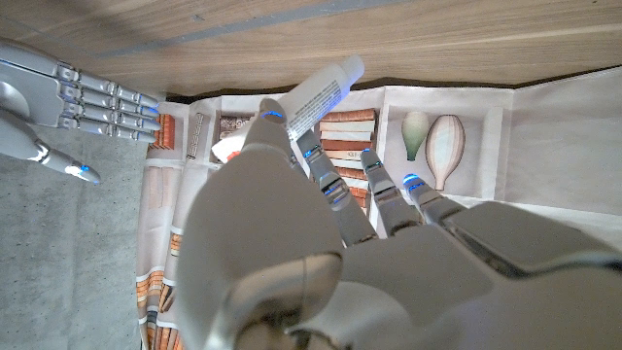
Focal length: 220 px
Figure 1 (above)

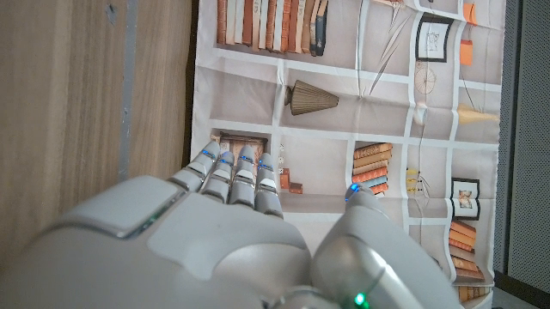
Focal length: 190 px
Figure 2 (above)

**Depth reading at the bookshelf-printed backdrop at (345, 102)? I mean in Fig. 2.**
47.8 centimetres.

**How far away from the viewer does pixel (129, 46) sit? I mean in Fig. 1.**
44.9 centimetres.

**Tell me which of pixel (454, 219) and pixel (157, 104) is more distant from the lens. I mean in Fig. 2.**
Pixel (454, 219).

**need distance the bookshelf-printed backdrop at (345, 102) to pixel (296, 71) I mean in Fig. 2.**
14.3 centimetres.

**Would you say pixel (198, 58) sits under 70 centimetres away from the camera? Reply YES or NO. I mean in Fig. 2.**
YES.

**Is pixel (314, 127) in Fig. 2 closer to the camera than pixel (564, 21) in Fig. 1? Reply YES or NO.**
NO.

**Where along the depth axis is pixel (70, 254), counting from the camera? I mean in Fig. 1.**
70.7 centimetres.

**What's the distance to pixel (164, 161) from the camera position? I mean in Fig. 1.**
71.1 centimetres.

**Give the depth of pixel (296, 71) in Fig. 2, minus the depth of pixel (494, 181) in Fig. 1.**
7.8 centimetres.

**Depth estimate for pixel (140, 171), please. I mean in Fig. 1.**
85.0 centimetres.

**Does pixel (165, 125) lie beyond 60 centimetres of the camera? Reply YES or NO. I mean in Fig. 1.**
YES.

